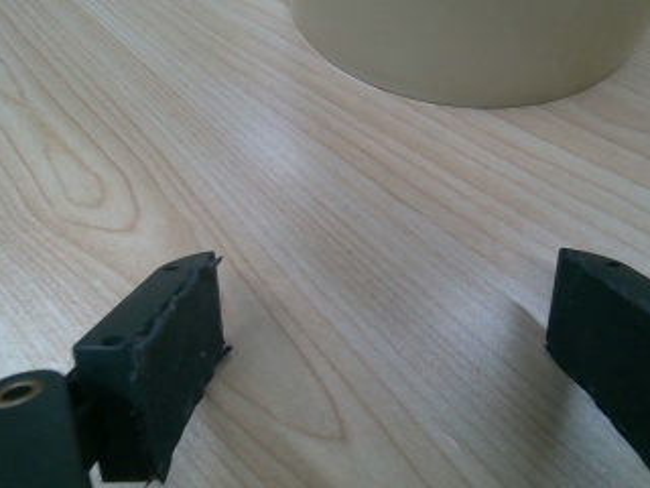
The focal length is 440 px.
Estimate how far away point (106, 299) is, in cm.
10.7
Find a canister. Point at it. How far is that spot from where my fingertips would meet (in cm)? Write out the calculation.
Where the fingertips would meet: at (383, 269), depth ≈ 11.2 cm
Canister: at (476, 49), depth ≈ 12.1 cm
Forward = object depth - fingertip depth = 12.1 - 11.2 = 0.9 cm
Right of the fingertips ≈ 2.6 cm
Down from the fingertips ≈ -6.0 cm
Total distance = sqrt(forward^2 + right^2 + down^2) = sqrt(0.9^2 + 2.6^2 + (-6.0)^2) = 6.6 cm
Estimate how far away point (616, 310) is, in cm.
7.0
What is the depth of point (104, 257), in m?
0.113
